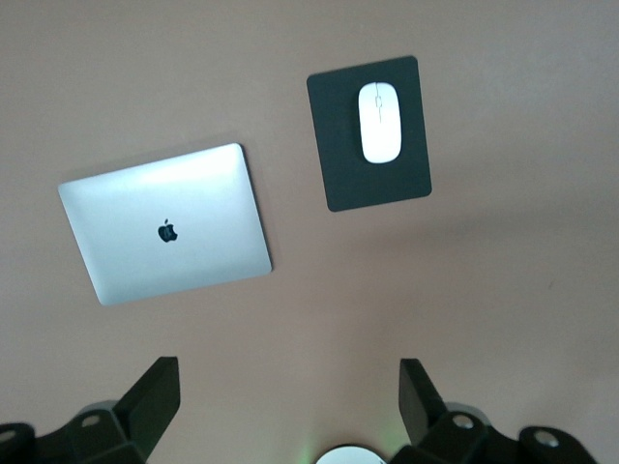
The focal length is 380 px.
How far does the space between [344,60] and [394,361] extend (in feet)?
1.641

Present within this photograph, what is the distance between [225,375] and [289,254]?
0.842 feet

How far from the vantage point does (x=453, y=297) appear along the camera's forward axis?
2.061ft

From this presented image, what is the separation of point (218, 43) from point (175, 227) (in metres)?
0.287

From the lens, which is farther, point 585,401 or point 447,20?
point 585,401

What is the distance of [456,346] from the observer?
64.9cm

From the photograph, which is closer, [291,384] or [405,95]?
[405,95]

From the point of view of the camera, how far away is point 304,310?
64.1 cm

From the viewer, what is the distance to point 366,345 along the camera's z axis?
2.141ft

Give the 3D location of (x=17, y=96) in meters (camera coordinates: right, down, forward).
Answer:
(-0.453, -0.215, 0.572)

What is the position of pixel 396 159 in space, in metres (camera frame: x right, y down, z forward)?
(0.129, -0.119, 0.579)

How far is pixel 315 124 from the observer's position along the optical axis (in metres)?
0.570

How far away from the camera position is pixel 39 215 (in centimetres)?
61.3

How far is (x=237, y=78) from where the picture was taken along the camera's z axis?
0.558 metres

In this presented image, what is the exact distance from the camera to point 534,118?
0.560 metres

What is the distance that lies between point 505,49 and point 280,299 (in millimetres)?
515

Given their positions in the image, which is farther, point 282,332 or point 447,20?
point 282,332
